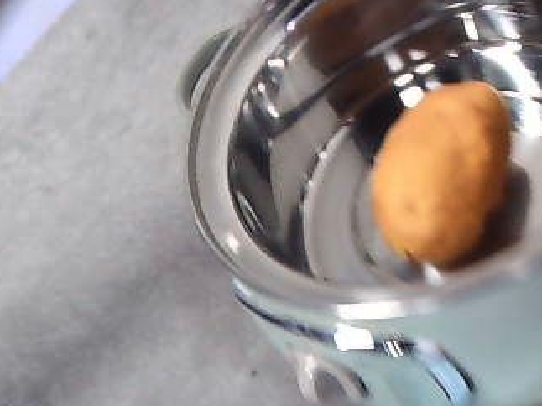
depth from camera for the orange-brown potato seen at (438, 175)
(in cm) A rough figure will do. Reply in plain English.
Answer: The distance between the lens and the orange-brown potato seen at (438, 175) is 35cm.
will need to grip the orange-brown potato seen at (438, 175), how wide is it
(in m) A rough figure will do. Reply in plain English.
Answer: The real width of the orange-brown potato seen at (438, 175) is roughly 0.06m.
